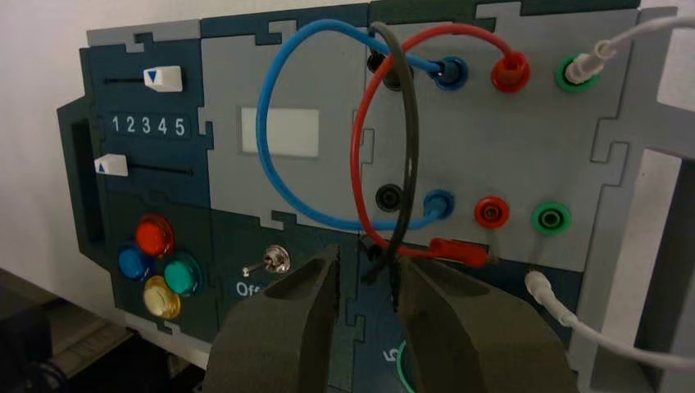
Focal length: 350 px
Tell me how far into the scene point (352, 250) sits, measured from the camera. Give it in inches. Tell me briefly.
The range from the camera to point (352, 250) is 7.1 in.
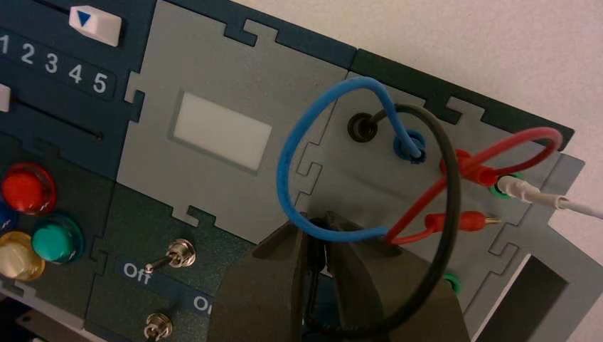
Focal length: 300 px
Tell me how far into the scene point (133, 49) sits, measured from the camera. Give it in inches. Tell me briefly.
The range from the camera to point (133, 49) is 5.9 in.
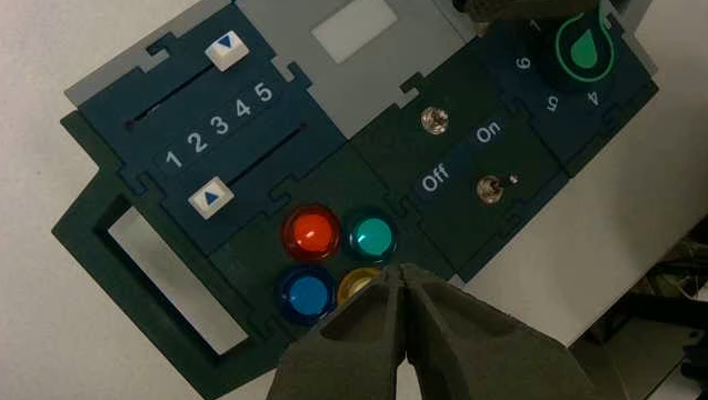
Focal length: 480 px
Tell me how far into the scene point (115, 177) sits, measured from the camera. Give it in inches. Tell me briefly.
The range from the camera to point (115, 177) is 9.6 in.
